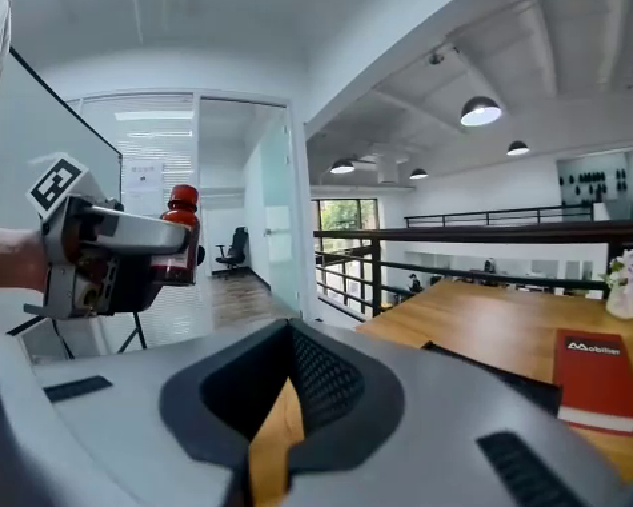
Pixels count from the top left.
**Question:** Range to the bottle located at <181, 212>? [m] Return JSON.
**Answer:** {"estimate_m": 0.18}

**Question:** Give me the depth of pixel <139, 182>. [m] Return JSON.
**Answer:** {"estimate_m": 1.18}

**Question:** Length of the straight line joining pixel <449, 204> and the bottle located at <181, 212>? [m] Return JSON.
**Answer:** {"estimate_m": 7.65}

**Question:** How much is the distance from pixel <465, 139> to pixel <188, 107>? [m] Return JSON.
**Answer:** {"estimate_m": 7.00}

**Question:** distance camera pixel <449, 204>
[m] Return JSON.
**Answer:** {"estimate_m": 6.08}

